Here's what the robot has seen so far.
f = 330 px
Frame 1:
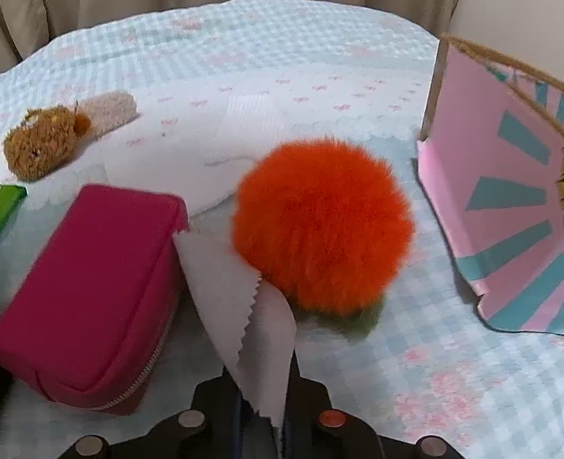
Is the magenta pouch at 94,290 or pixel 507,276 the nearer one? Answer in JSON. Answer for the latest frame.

{"estimate": "magenta pouch at 94,290"}

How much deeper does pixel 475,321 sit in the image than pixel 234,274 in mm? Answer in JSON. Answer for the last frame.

{"estimate_mm": 28}

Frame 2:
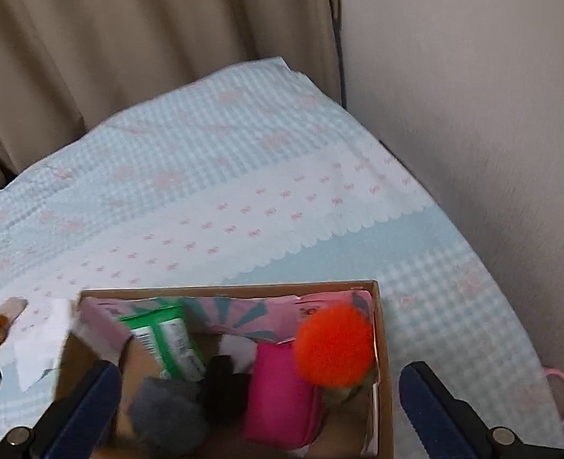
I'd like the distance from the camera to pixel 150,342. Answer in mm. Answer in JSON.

{"estimate_mm": 294}

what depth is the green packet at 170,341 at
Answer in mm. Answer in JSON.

{"estimate_mm": 291}

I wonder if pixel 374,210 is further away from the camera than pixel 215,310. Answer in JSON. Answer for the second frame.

{"estimate": true}

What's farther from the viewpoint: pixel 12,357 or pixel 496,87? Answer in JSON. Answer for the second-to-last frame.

{"estimate": "pixel 496,87"}

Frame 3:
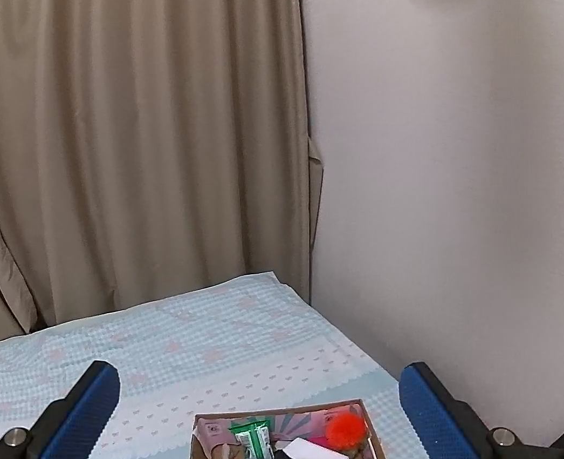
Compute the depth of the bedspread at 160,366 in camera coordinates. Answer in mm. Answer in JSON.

{"estimate_mm": 749}

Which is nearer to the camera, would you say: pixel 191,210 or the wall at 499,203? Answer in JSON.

{"estimate": "wall at 499,203"}

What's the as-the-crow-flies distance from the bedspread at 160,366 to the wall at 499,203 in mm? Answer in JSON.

{"estimate_mm": 862}

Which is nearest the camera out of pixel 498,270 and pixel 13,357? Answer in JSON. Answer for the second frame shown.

{"estimate": "pixel 13,357"}

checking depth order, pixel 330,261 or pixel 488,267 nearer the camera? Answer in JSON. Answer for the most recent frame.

{"estimate": "pixel 488,267"}

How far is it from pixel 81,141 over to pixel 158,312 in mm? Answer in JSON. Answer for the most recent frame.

{"estimate_mm": 560}

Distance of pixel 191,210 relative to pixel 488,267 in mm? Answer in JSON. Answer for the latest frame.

{"estimate_mm": 835}

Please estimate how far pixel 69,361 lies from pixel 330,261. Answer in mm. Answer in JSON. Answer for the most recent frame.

{"estimate_mm": 877}

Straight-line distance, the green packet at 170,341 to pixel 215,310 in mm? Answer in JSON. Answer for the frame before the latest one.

{"estimate_mm": 54}

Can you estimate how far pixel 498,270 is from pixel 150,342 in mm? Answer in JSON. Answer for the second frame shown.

{"estimate_mm": 563}

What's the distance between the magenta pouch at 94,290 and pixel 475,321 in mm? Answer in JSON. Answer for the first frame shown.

{"estimate_mm": 175}

